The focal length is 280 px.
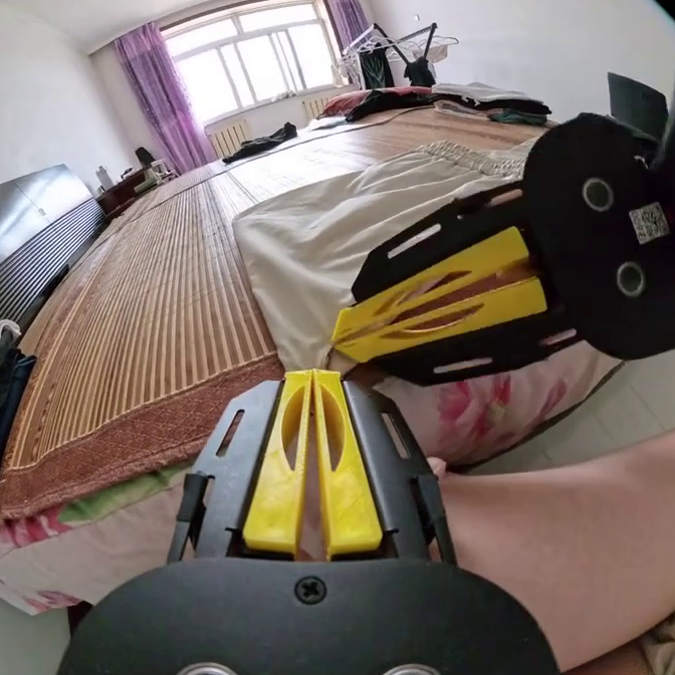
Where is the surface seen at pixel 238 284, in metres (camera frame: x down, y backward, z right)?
(-0.095, -0.465, -0.168)

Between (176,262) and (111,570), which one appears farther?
(176,262)

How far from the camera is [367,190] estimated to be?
0.557 m

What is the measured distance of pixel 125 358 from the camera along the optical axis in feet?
1.285

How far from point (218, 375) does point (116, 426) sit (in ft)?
0.541

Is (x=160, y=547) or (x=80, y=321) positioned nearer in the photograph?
(x=160, y=547)

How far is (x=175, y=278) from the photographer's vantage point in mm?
560

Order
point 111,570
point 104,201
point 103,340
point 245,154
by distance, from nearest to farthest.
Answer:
point 111,570
point 103,340
point 245,154
point 104,201

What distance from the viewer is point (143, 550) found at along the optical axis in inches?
8.89

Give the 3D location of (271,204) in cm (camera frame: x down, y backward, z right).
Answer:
(-31.2, -60.8, -14.5)

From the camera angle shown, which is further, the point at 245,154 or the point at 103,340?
the point at 245,154

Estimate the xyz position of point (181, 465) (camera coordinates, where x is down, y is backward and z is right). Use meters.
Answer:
(0.134, -0.249, -0.166)

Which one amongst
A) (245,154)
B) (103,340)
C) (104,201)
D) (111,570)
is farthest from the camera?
(104,201)

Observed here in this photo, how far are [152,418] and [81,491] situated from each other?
5.72 inches

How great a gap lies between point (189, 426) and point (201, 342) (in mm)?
144

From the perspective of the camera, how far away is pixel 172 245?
0.741m

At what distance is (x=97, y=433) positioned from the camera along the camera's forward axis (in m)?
0.283

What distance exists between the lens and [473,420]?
0.994 feet

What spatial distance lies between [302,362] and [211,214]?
0.799 metres

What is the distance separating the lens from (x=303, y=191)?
621 millimetres

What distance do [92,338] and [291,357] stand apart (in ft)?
1.711

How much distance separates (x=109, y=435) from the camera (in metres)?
0.277

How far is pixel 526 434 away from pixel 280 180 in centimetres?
103.1
